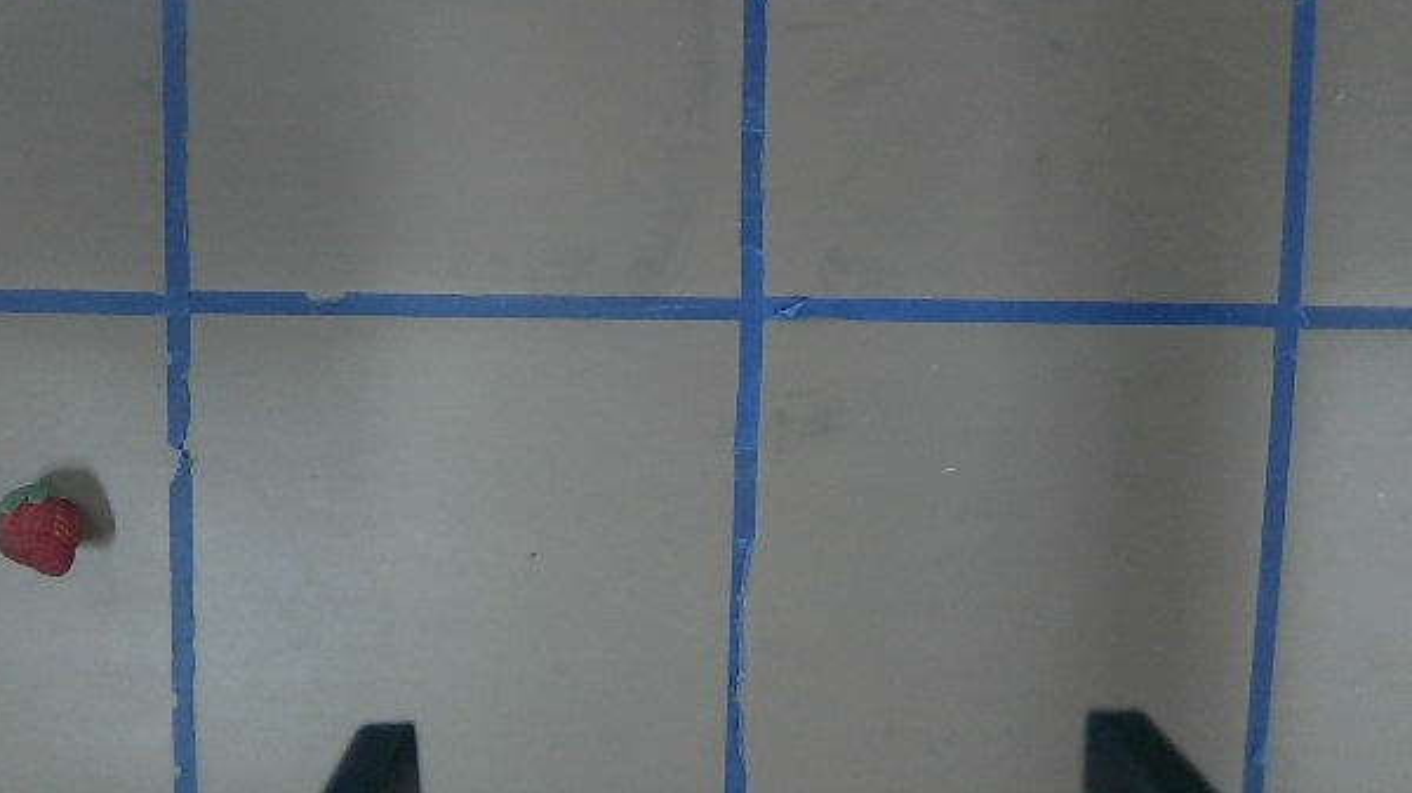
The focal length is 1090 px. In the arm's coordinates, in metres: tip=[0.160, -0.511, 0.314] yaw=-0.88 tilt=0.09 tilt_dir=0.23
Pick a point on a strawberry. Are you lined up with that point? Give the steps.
Strawberry: pixel (38, 528)
Going straight down, the gripper lands at: (670, 466)
Error right in the picture ≈ -0.255 m
Error up in the picture ≈ -0.014 m
Picture right, in the arm's axes = (cos(yaw), sin(yaw)) = (cos(-0.88), sin(-0.88)) = (0.637, -0.771)
Picture up, in the arm's axes = (-sin(yaw), cos(yaw)) = (0.771, 0.637)
Move = error right × picture right + error up × picture up = -0.255 × (0.637, -0.771) + (-0.014) × (0.771, 0.637) = (-0.173, 0.188) m
New position = tip + move = (0.160, -0.511) + (-0.173, 0.188) = (-0.013, -0.323) m
Distance to move = √((-0.173)² + 0.188²) = 0.255 m
Lined up (within 0.02 m)? 0.255 ≥ 0.02, so no
